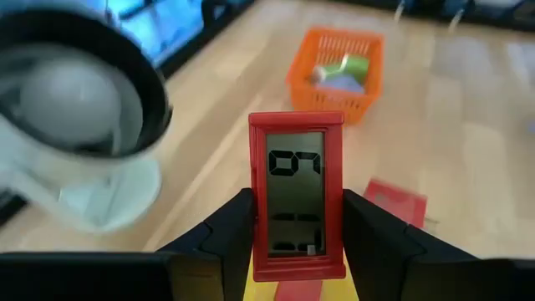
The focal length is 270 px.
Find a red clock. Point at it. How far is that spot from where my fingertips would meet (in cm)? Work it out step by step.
Where the fingertips would meet: pixel (295, 200), depth ≈ 11.0 cm
Red clock: pixel (294, 137), depth ≈ 10.1 cm
Forward = object depth - fingertip depth = 10.1 - 11.0 = -0.9 cm
Right of the fingertips ≈ -0.1 cm
Down from the fingertips ≈ -2.5 cm
Total distance = sqrt(forward^2 + right^2 + down^2) = sqrt((-0.9)^2 + (-0.1)^2 + (-2.5)^2) = 2.7 cm
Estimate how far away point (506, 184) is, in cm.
30.5
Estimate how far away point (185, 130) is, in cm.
36.1
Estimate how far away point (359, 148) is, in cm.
33.9
